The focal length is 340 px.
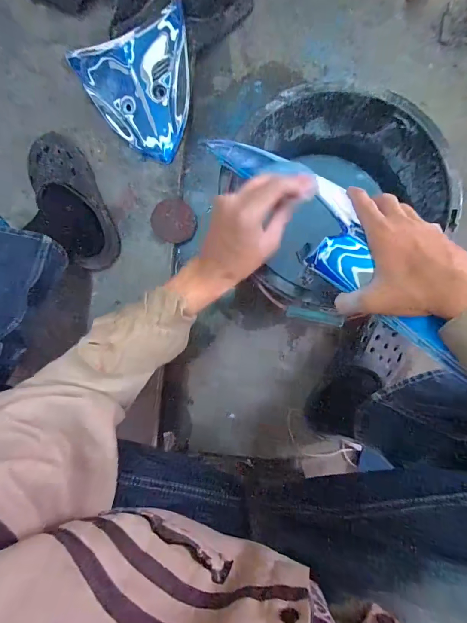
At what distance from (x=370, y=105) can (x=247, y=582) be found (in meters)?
0.59

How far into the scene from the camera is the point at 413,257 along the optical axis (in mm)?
294

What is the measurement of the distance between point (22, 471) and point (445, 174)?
0.59 m

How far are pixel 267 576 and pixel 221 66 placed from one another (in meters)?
0.93

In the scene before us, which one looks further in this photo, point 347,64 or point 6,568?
point 347,64

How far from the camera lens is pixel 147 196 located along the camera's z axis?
721 mm

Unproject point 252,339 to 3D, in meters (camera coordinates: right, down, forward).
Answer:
(0.040, 0.058, 0.718)

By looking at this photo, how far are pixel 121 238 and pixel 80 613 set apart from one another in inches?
23.88

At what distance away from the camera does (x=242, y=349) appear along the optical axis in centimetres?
72.0

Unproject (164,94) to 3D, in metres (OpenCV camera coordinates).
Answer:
(-0.145, -0.455, 0.699)

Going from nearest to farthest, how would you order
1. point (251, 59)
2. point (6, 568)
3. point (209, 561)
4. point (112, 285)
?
point (6, 568), point (209, 561), point (112, 285), point (251, 59)

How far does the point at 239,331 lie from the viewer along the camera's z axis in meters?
0.72

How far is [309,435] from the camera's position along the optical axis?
2.267ft

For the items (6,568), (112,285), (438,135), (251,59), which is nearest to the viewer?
(6,568)

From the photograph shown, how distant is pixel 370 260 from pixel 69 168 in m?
0.63

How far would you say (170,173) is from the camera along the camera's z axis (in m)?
0.72

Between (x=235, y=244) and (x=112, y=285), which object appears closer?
(x=235, y=244)

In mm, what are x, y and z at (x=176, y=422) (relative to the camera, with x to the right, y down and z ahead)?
(-115, 223, 699)

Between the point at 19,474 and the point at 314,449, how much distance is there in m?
0.55

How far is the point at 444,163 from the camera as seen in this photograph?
1.500 feet

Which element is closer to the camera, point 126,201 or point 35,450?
point 35,450

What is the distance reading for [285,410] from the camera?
0.70 m

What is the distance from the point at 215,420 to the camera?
713 mm
